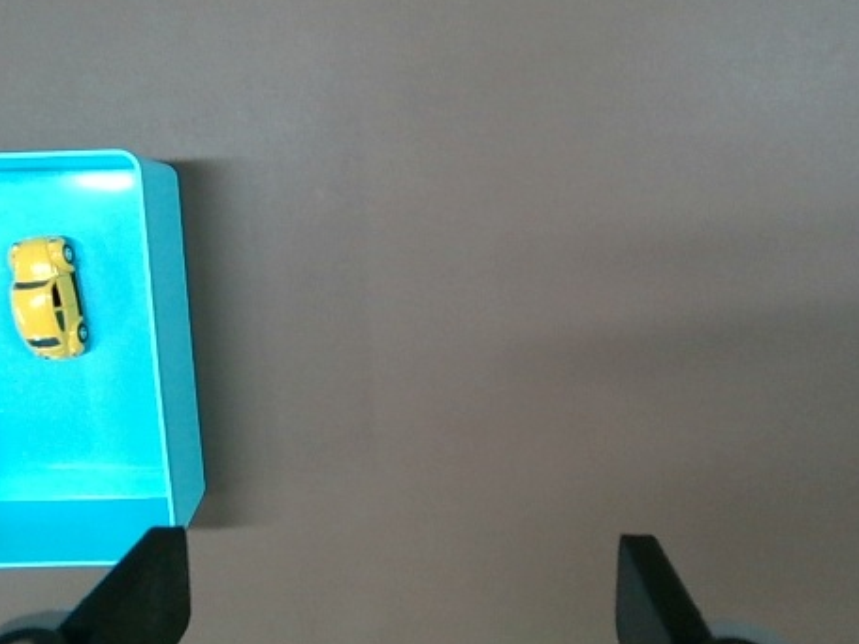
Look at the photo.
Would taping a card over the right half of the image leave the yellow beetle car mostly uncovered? yes
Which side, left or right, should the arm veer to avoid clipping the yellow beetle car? right
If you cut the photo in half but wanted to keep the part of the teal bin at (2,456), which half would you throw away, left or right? right
